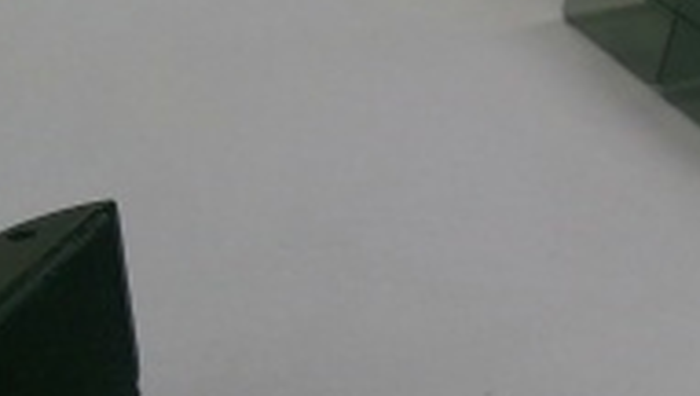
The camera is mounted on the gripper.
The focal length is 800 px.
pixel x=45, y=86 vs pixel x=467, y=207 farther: Pixel x=45, y=86
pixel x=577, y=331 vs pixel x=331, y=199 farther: Pixel x=331, y=199
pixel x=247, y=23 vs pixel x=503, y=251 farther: Pixel x=247, y=23
